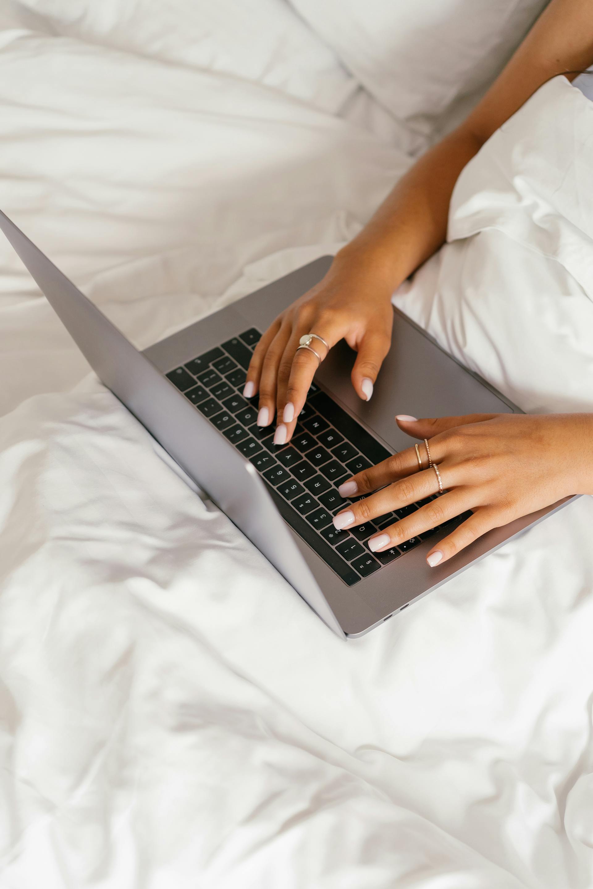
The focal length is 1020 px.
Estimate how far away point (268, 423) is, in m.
0.85
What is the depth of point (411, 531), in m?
0.76
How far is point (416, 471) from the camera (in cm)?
79.9
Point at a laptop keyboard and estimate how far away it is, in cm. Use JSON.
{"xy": [300, 458], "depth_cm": 83.6}
